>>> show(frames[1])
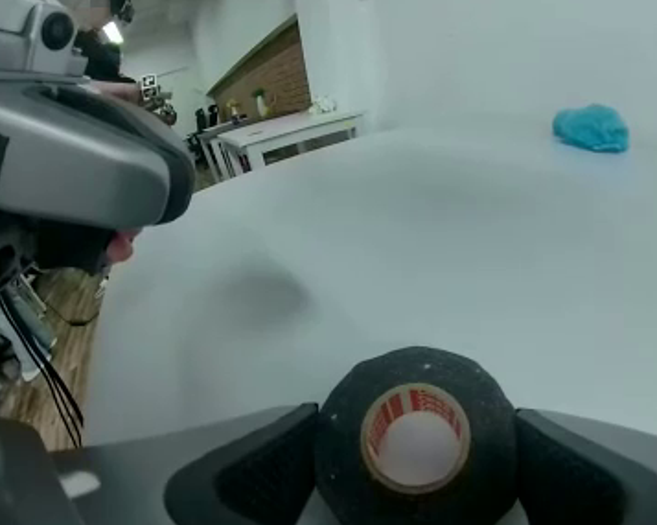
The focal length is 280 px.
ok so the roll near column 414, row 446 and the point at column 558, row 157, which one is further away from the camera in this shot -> The point at column 558, row 157
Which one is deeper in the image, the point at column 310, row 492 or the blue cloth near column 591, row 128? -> The blue cloth near column 591, row 128
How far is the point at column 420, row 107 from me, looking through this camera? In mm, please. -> Approx. 1113 millimeters
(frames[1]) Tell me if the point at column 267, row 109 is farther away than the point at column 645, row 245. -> Yes
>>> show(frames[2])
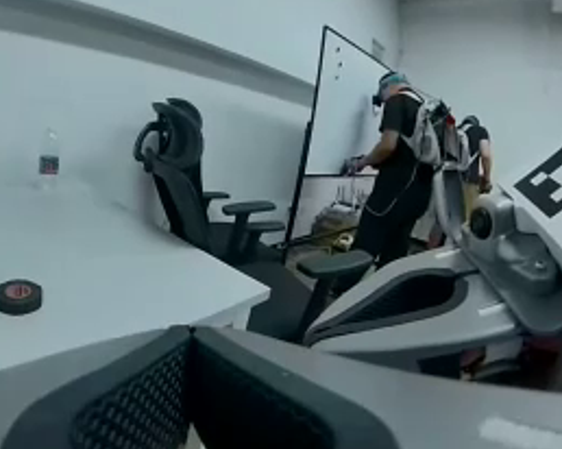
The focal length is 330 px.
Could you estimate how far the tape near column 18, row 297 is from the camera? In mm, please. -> Approx. 379 millimeters
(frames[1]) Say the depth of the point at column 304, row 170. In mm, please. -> Approx. 470 millimeters
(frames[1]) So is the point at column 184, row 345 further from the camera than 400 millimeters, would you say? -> No
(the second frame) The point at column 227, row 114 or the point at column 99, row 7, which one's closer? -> The point at column 99, row 7
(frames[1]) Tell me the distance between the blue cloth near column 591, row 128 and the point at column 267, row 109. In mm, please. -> Approx. 3001 millimeters
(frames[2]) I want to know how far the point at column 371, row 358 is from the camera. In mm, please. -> Approx. 143 millimeters
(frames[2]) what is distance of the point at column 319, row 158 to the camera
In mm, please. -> Approx. 2033 millimeters
